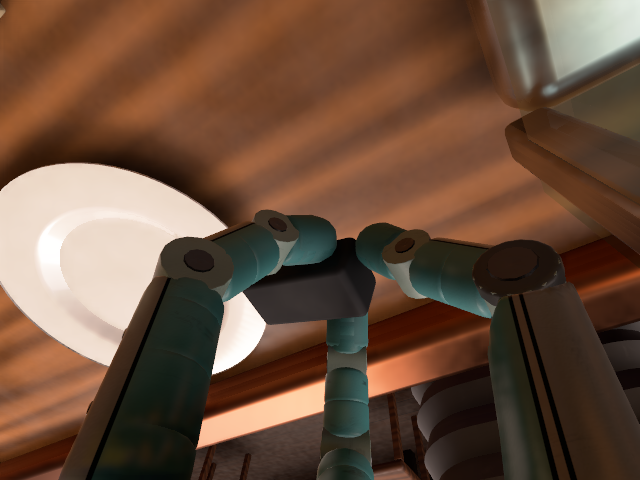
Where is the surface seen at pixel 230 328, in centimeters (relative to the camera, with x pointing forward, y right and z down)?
(33.5, -9.1, 9.0)

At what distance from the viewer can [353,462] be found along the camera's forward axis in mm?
108

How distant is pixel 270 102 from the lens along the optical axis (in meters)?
0.232

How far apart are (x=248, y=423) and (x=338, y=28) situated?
1.312 ft

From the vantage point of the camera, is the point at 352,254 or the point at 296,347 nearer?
the point at 352,254

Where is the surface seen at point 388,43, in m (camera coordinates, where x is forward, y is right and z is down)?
(0.208, 0.043, -0.124)

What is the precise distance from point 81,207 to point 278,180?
16.4cm

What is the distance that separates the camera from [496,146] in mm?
238

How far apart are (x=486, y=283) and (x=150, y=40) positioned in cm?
24.9

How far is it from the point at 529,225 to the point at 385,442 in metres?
2.665

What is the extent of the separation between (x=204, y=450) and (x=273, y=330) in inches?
117.07

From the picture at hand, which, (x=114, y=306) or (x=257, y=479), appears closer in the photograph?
(x=114, y=306)

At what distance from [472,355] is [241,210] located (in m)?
0.243

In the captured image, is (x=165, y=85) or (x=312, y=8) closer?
(x=312, y=8)

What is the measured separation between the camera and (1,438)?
0.530 meters

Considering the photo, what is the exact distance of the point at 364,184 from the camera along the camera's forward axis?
260mm

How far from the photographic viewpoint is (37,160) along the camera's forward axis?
0.876 ft

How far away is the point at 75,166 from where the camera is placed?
9.77 inches

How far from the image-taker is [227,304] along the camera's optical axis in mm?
319

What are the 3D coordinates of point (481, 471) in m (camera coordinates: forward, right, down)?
(0.331, 0.162, 0.232)

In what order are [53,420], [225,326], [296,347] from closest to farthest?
[225,326], [296,347], [53,420]

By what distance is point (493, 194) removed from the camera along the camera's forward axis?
0.844 feet

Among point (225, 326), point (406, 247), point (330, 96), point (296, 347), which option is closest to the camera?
point (406, 247)
